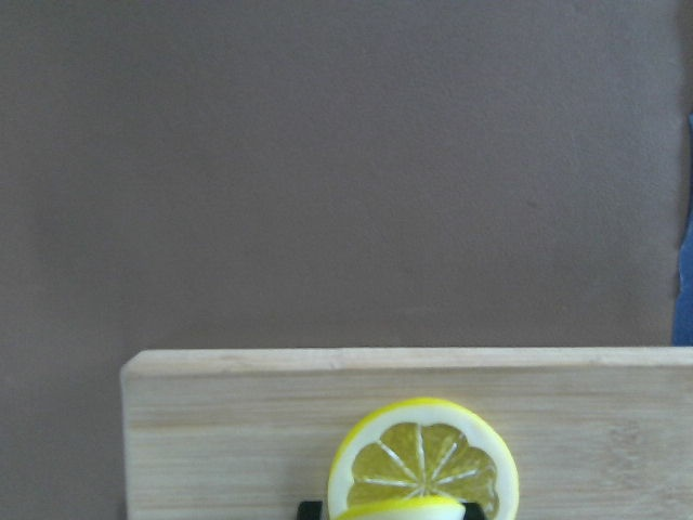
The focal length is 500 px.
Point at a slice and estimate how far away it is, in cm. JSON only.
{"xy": [425, 446], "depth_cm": 14.8}
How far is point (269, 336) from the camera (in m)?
0.167
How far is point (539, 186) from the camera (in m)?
0.166
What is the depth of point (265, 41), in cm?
15.8
